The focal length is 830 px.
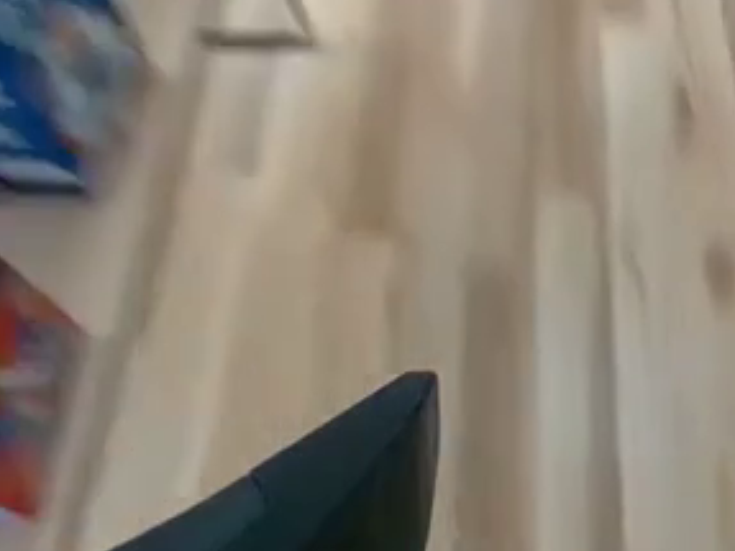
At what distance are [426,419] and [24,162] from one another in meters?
0.297

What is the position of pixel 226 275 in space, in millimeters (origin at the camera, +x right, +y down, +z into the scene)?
(-80, 0, 524)

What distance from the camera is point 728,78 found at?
526mm

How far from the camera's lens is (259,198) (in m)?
0.547

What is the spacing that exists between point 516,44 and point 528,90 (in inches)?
1.67

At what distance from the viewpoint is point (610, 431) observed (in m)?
0.432

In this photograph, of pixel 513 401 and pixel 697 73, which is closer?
pixel 513 401

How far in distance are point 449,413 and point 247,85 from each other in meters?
0.276

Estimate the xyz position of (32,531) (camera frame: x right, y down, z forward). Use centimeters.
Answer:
(-11.1, 8.7, 31.3)

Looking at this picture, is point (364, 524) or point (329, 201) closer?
point (364, 524)

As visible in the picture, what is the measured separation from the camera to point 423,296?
492mm

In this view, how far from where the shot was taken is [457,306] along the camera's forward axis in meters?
0.485

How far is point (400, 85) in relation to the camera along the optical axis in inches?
22.52

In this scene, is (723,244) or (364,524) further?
(723,244)

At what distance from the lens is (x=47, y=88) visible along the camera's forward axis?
1.083ft

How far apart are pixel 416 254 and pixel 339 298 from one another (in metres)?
0.052

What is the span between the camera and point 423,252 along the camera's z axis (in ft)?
1.663

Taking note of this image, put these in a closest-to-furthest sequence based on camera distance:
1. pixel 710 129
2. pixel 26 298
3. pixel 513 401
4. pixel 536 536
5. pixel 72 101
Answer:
pixel 26 298
pixel 72 101
pixel 536 536
pixel 513 401
pixel 710 129

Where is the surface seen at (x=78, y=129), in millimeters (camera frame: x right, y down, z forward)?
(-108, -57, 351)

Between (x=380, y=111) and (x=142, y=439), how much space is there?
0.248 meters

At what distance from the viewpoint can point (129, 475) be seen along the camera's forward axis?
18.70 inches

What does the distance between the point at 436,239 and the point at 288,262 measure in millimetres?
90

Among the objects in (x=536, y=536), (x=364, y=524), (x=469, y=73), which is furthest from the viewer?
(x=469, y=73)
